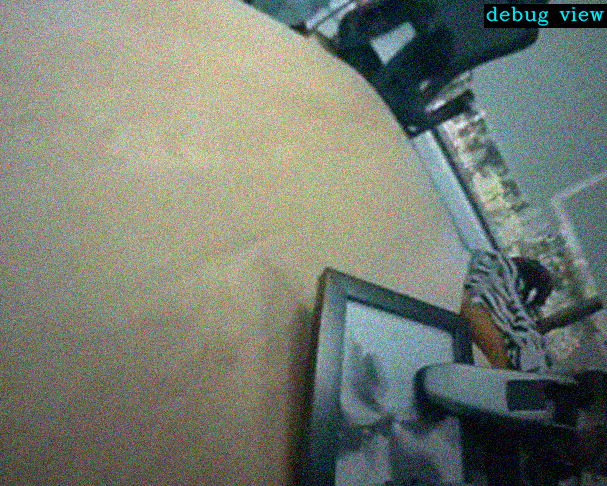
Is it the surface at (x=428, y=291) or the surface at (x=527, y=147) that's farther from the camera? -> The surface at (x=527, y=147).
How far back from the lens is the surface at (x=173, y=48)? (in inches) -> 10 inches.
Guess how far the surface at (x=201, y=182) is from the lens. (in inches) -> 8 inches.
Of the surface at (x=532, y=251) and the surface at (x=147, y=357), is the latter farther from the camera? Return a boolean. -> False
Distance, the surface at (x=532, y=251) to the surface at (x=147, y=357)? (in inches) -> 92 inches.
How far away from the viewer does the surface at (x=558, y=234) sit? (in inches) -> 73 inches.
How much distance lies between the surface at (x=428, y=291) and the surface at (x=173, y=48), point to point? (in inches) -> 15 inches.
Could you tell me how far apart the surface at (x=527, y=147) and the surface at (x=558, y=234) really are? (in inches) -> 23 inches.
